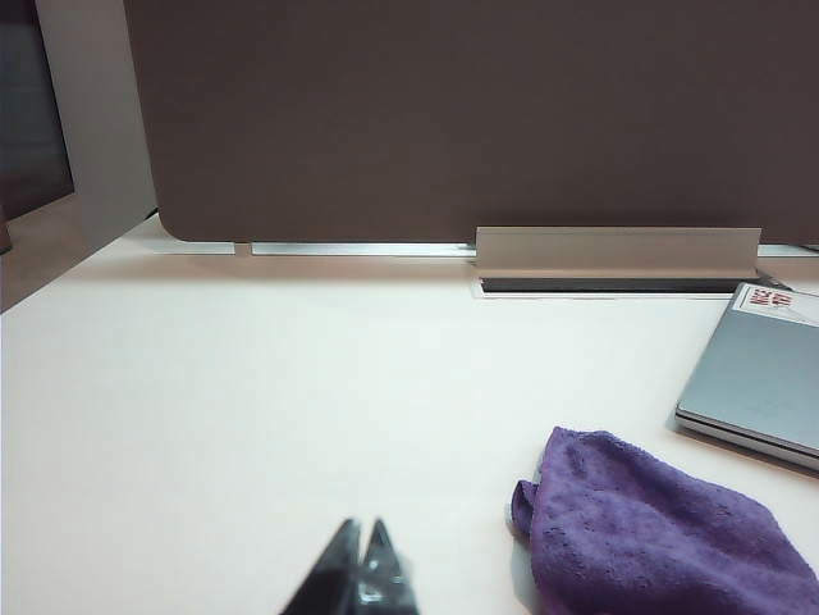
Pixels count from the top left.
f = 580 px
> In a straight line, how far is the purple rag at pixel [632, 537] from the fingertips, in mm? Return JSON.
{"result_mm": 249}
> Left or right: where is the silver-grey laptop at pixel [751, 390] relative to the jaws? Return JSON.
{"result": "right"}
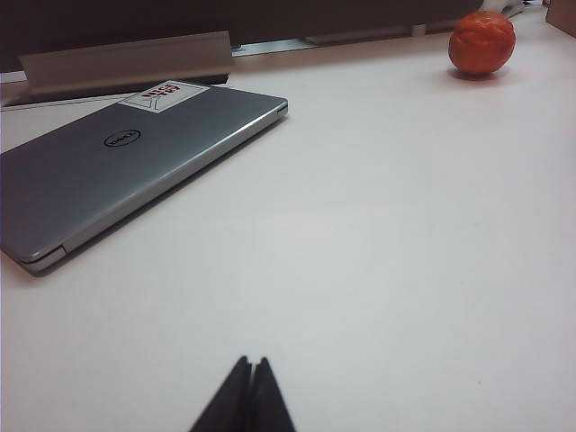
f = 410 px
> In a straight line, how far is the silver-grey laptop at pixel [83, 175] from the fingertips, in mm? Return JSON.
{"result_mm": 363}
